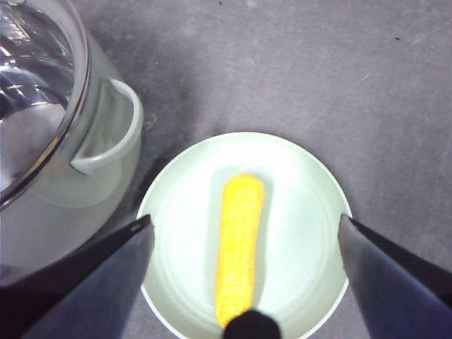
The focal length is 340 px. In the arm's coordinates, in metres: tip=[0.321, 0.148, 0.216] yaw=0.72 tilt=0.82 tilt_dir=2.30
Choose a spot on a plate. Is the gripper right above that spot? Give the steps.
Plate: pixel (308, 196)
Going straight down, the gripper lands at: (245, 275)
Offset right in the image ≈ 0.063 m
Offset up in the image ≈ 0.078 m
Image right, in the arm's axes = (cos(yaw), sin(yaw)) = (cos(0.72), sin(0.72)) = (0.752, 0.659)
Image up, in the arm's axes = (-sin(yaw), cos(yaw)) = (-0.659, 0.752)
Move = offset right × image right + offset up × image up = 0.063 × (0.752, 0.659) + 0.078 × (-0.659, 0.752) = (-0.004, 0.100) m
Target = tip + move = (0.321, 0.148) + (-0.004, 0.100) = (0.317, 0.248) m
Distance to move = √((-0.004)² + 0.100²) = 0.100 m
Lined up (within 0.02 m)? 0.100 ≥ 0.02, so no
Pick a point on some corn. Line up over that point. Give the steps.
Corn: pixel (239, 244)
Going straight down, the gripper lands at: (245, 275)
Offset right in the image ≈ -0.005 m
Offset up in the image ≈ 0.024 m
Image right, in the arm's axes = (cos(yaw), sin(yaw)) = (cos(0.72), sin(0.72)) = (0.752, 0.659)
Image up, in the arm's axes = (-sin(yaw), cos(yaw)) = (-0.659, 0.752)
Move = offset right × image right + offset up × image up = -0.005 × (0.752, 0.659) + 0.024 × (-0.659, 0.752) = (-0.020, 0.015) m
Target = tip + move = (0.321, 0.148) + (-0.020, 0.015) = (0.301, 0.163) m
Distance to move = √((-0.020)² + 0.015²) = 0.025 m
Lined up already (within 0.02 m)? 0.025 ≥ 0.02, so no
